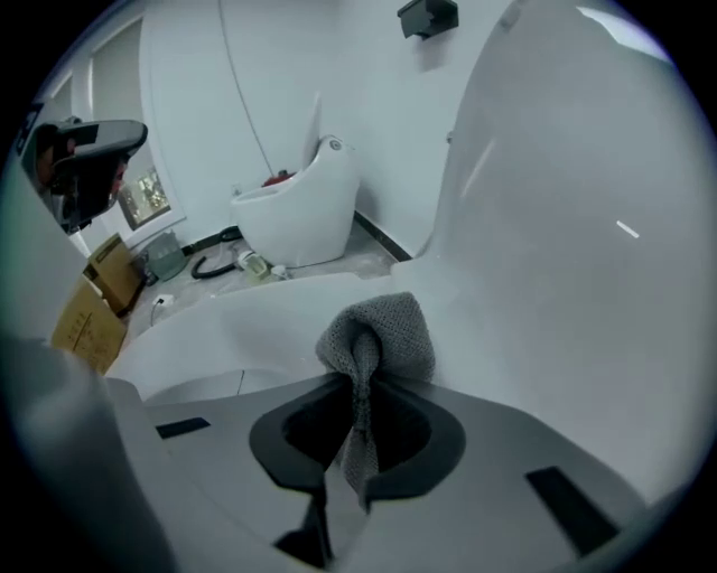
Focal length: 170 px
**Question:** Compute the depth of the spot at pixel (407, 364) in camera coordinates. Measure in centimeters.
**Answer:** 9.9 cm

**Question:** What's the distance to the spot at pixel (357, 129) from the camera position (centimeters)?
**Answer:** 91.5 cm

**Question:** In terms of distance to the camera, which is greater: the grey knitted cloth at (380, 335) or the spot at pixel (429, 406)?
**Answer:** the grey knitted cloth at (380, 335)

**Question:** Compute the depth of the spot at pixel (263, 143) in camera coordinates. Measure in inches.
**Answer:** 39.7 in

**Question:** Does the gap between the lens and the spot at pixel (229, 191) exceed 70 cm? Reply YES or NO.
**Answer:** YES

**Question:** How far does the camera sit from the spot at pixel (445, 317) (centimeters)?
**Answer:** 14.3 cm

